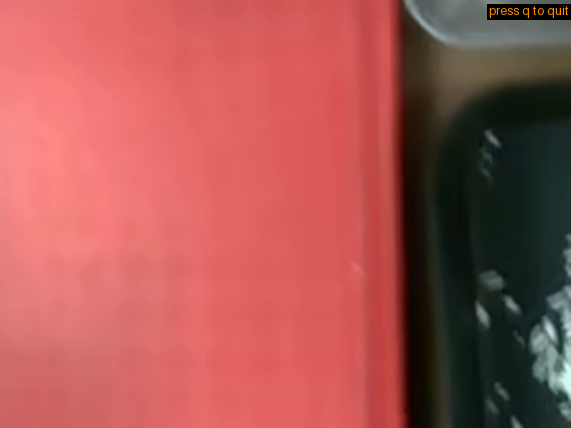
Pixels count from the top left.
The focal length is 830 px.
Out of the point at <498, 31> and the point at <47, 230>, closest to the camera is the point at <498, 31>.
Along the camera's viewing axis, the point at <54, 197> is 13 in out.
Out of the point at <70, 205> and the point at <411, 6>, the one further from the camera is the point at <70, 205>.
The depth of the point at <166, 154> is 13 in.
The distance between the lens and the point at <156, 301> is 13 in.
